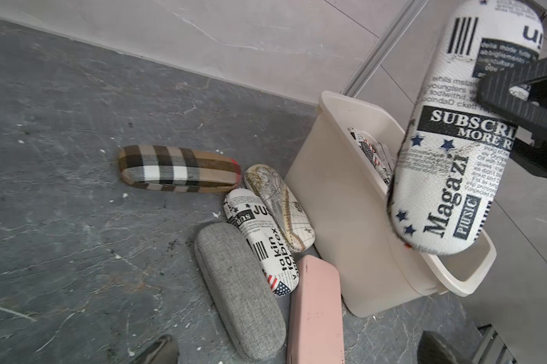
The real width of the grey case is roughly 62 mm.
End to end, the grey case spans about 159 mm.
The grey case has a depth from the camera of 294 mm.
